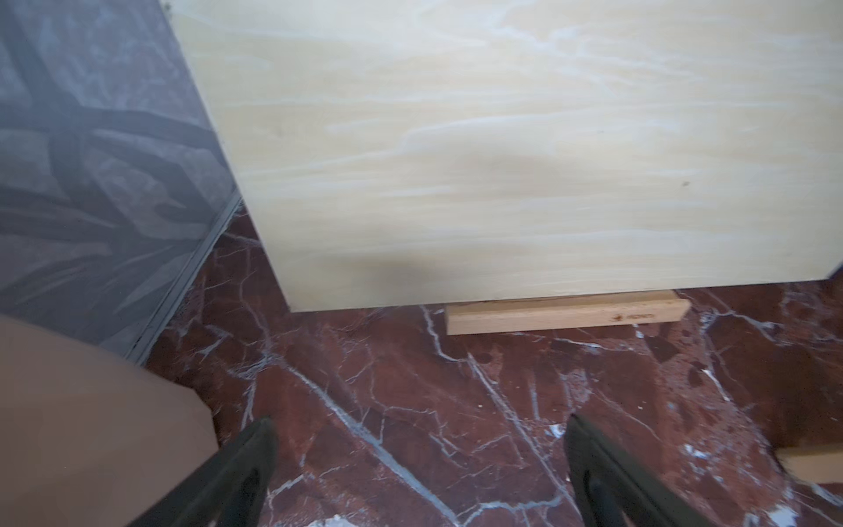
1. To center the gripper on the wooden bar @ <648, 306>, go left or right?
right
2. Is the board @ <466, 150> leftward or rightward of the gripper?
right
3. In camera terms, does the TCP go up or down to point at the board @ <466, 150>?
up
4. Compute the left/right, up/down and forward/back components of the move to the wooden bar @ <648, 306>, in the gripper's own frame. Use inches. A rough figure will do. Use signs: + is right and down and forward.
(7, 2, 5)
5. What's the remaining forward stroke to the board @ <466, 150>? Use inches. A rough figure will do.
4
